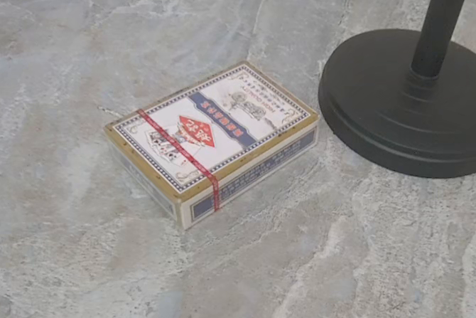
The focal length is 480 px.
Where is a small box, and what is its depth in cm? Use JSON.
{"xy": [199, 145], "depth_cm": 23.2}
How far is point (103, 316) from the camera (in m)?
0.192
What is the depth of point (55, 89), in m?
0.275
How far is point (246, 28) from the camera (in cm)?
33.4
